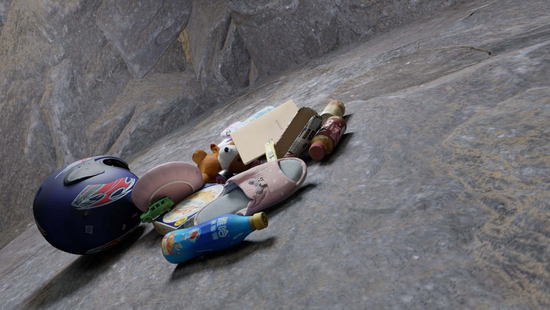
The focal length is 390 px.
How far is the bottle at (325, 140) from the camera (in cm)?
99.6
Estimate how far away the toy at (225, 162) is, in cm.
116.2
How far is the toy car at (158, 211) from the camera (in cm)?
99.5
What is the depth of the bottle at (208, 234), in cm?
75.2
